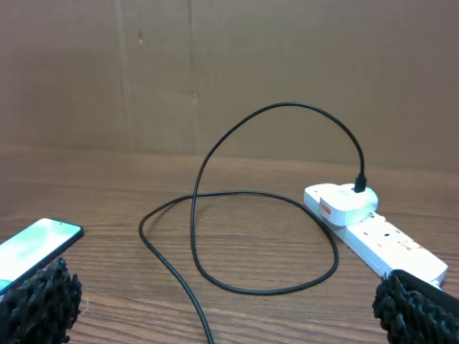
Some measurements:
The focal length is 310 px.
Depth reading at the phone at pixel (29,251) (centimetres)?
36.6 cm from the camera.
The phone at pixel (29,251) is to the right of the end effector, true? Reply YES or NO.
NO
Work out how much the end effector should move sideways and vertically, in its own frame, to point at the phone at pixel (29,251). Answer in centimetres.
Go 24.7 cm left and 16.8 cm down.
